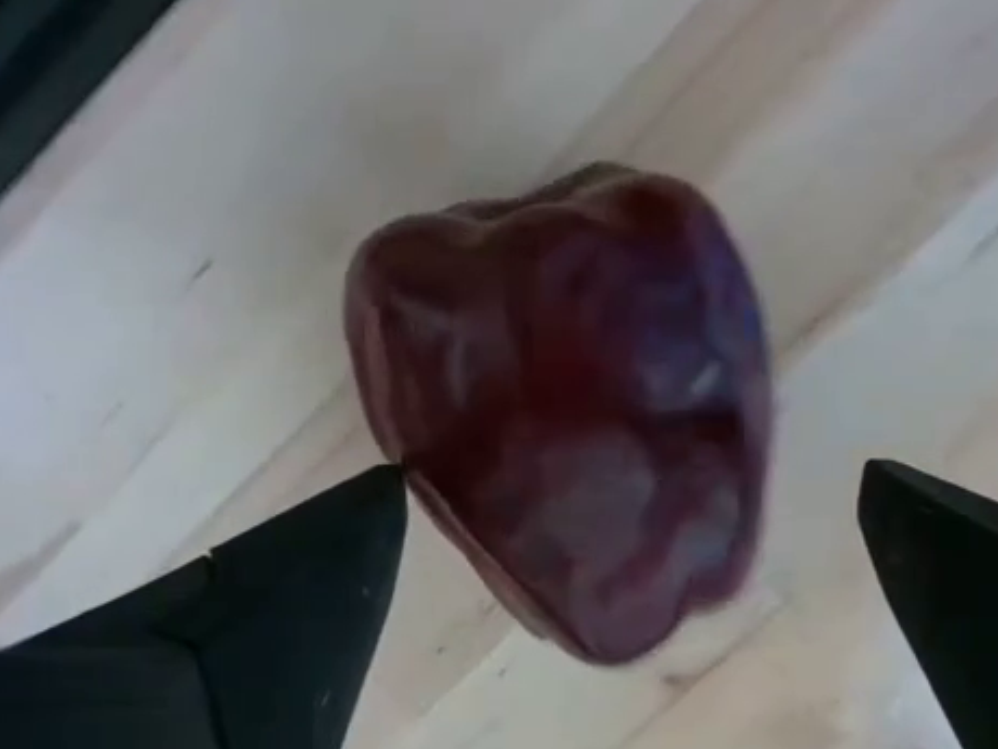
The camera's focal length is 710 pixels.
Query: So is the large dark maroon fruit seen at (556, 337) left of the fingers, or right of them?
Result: left
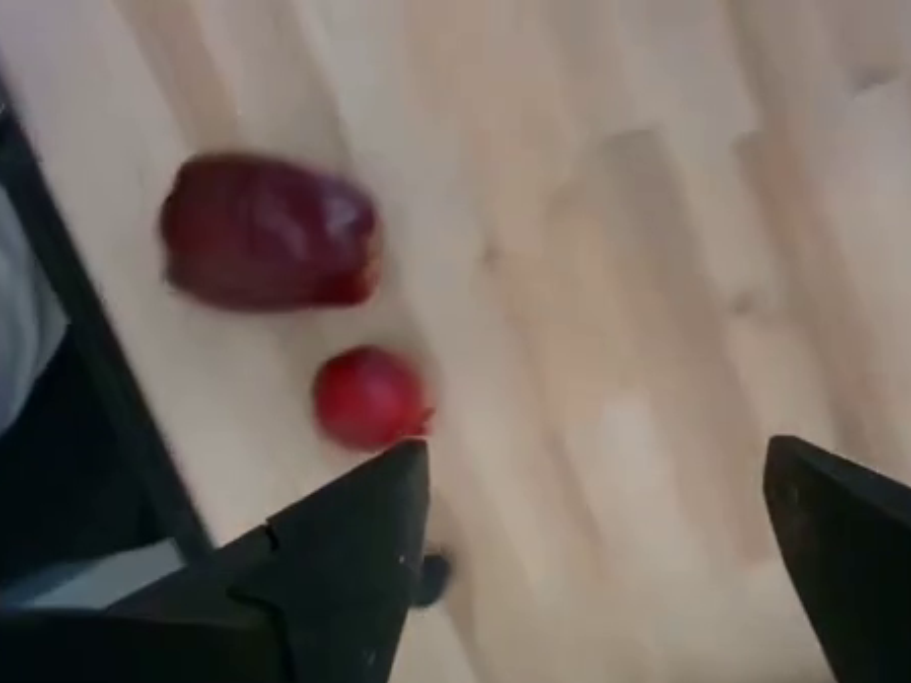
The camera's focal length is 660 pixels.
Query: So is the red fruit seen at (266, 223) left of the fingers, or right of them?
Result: left
